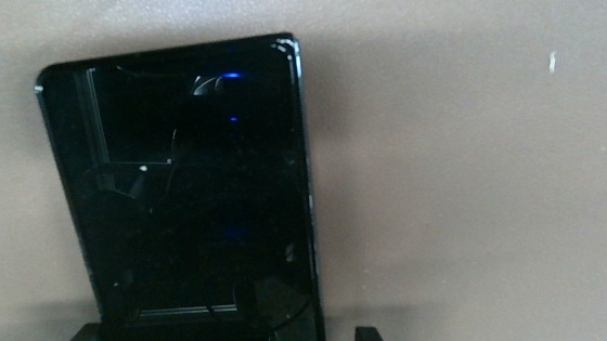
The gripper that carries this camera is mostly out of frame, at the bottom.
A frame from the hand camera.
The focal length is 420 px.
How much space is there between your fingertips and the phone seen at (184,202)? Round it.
7 cm

